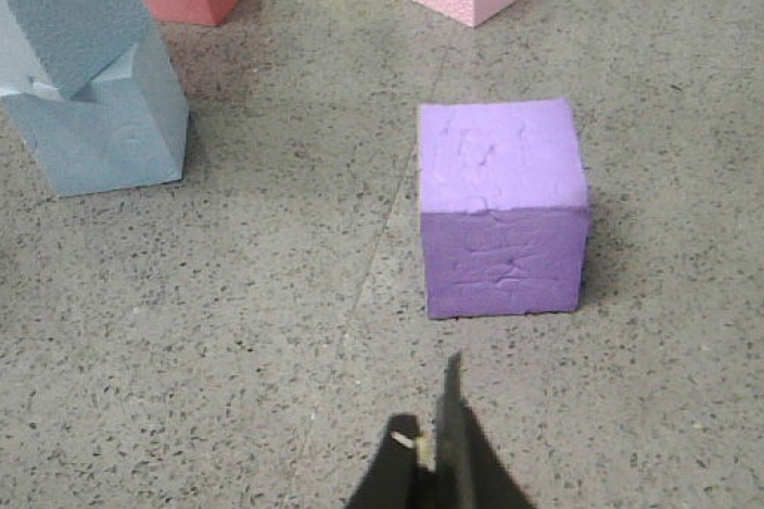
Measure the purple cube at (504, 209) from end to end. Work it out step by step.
Real span ≈ 8.1 cm
Endpoints: (500, 103), (509, 312)
Apparent span = √((509 − 500)² + (312 − 103)²) = 209 px
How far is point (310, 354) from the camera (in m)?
0.284
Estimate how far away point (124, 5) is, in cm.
31.6
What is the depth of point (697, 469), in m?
0.242
